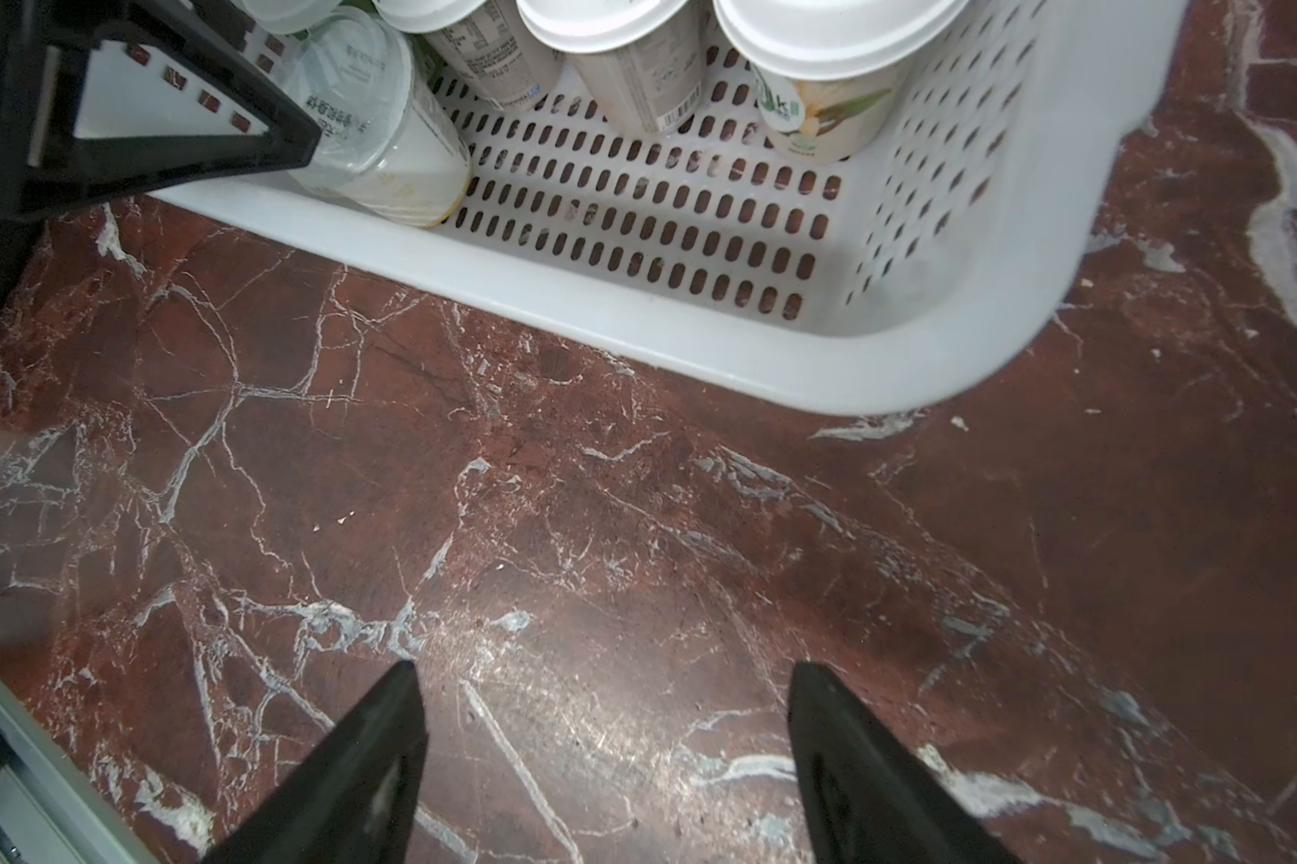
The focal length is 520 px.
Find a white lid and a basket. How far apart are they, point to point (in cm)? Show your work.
White lid: at (842, 29), depth ≈ 13.5 cm
Basket: at (560, 244), depth ≈ 24.2 cm
Difference in the image plane ≈ 8.5 cm
Depth difference = 24.2 − 13.5 = 10.7 cm
Distance = √(difference in the image plane² + depth difference²) = √(8.5² + 10.7²) = 13.7 cm
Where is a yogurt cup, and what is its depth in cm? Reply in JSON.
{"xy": [391, 157], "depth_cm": 20.9}
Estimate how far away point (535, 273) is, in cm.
12.1
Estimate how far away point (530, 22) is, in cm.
17.7
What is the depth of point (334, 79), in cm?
21.8
